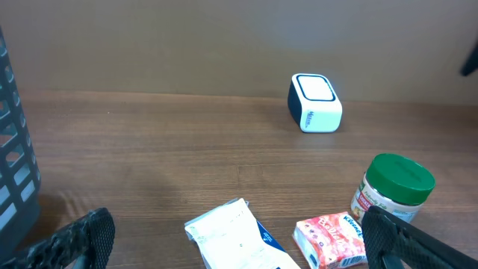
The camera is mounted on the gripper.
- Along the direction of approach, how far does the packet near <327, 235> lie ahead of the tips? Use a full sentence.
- Moving straight along its axis, the tool tip reaches the level of the packet near <327, 235> after 12 centimeters.
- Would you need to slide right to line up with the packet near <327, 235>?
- Yes.
